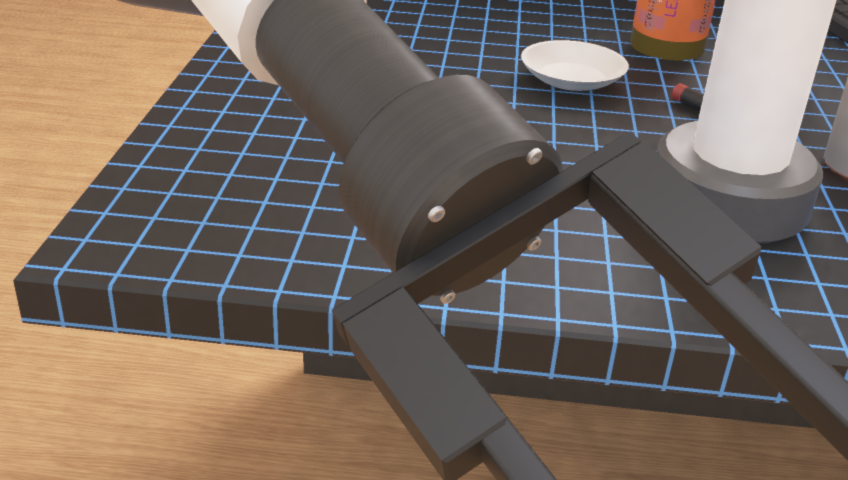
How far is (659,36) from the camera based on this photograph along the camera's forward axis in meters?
0.750

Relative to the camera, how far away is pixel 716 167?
0.533 meters

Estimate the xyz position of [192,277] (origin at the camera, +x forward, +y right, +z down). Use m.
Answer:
(0.482, -0.115, 0.019)

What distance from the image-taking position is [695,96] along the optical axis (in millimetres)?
675

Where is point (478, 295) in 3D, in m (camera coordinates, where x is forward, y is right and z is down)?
(0.481, 0.027, 0.027)

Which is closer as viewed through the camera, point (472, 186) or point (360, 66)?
point (472, 186)

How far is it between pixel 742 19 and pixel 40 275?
0.373 metres

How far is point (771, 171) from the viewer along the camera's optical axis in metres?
0.530

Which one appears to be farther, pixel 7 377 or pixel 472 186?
pixel 7 377

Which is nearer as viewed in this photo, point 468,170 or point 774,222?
point 468,170

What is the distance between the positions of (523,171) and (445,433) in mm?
81

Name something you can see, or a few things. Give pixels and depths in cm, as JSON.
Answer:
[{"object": "bowl", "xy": [574, 64], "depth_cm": 72.9}]

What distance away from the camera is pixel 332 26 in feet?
1.053

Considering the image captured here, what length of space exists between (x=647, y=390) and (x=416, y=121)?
1137 millimetres

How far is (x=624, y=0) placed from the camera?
34.33 inches

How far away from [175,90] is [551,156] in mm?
436

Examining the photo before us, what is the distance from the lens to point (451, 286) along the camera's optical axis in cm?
30.6

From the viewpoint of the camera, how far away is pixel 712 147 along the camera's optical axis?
533 mm
